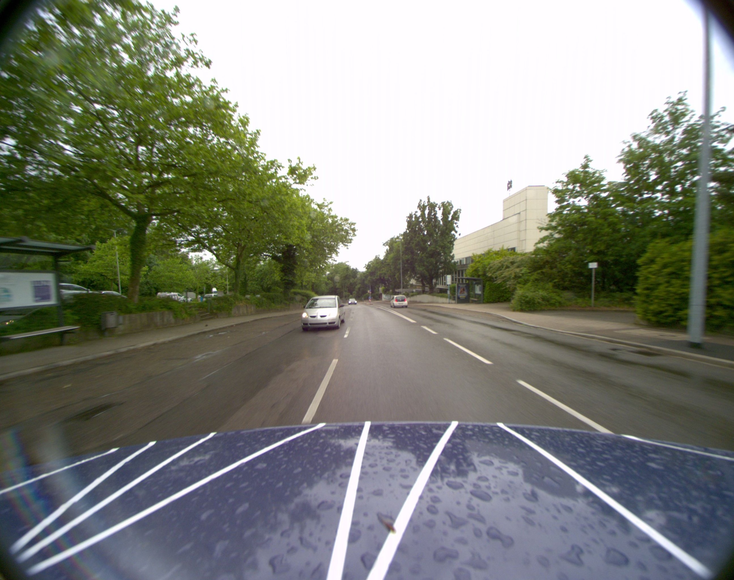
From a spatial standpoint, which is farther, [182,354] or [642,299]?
[642,299]

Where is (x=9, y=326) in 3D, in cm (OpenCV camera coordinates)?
(-998, 93, 717)

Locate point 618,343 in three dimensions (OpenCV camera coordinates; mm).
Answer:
(7110, 1440, 7314)

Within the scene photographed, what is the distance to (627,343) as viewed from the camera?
724cm

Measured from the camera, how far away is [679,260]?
26.7 ft

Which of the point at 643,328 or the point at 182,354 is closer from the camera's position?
the point at 182,354

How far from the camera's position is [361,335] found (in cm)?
1012

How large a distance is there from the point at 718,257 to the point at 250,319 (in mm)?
20608

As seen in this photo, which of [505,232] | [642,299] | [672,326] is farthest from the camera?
[505,232]

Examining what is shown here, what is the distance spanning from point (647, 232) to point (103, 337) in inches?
1007

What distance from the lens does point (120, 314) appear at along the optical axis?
10.1 metres

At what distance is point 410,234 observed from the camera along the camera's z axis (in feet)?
130

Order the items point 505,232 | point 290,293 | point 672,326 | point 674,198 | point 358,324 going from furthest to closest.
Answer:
point 505,232, point 290,293, point 674,198, point 358,324, point 672,326

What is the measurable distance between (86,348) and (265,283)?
6505cm

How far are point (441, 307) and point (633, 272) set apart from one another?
14630 millimetres

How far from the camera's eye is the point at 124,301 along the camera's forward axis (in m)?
10.6

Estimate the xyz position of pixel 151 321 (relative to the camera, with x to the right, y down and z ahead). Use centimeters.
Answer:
(-945, 126, 1123)

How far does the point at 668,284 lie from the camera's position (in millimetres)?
8372

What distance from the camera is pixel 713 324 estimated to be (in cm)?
733

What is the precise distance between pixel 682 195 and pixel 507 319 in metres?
13.1

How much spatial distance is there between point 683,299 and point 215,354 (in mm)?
14316

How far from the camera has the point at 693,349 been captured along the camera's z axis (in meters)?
6.04

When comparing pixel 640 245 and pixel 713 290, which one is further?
pixel 640 245
